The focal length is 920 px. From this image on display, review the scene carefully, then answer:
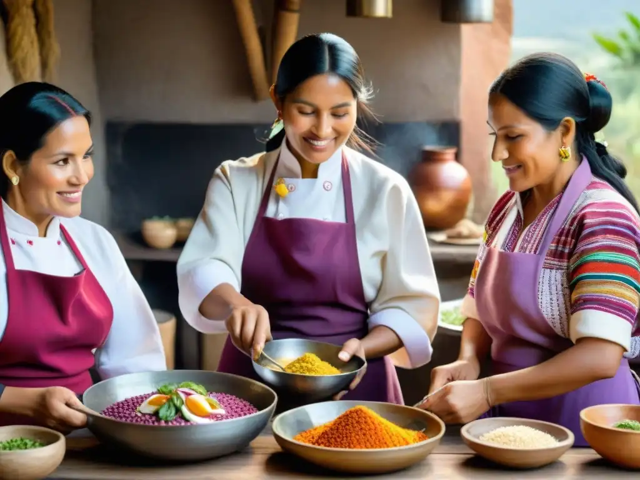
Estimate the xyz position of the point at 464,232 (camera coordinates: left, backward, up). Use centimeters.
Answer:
(-73, -464, 4)

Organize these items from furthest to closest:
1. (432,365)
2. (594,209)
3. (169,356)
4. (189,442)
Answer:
1. (169,356)
2. (432,365)
3. (594,209)
4. (189,442)

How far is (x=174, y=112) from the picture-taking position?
511 cm

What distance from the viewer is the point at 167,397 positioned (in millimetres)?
1836

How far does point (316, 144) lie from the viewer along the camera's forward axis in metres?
2.33

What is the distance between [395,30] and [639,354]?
3069 millimetres

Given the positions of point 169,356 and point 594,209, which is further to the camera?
point 169,356

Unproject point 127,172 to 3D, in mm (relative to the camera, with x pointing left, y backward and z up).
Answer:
(1084, -5180, 379)

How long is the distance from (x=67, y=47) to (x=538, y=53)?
3197 mm

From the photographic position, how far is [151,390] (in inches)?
81.8

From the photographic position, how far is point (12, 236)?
227 cm

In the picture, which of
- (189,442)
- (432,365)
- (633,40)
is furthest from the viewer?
(633,40)

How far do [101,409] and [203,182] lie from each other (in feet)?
10.8

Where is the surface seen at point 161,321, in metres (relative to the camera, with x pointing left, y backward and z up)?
(0.78, -4.50, -0.40)

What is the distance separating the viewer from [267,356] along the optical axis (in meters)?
2.12

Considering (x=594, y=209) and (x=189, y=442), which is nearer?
(x=189, y=442)

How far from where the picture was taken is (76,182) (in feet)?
7.37

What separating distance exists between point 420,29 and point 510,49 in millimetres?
514

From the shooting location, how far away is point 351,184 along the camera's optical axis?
250cm

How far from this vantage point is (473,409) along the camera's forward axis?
202 centimetres

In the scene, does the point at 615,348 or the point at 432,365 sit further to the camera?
the point at 432,365

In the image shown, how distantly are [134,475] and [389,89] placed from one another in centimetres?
357

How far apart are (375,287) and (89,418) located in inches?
37.1
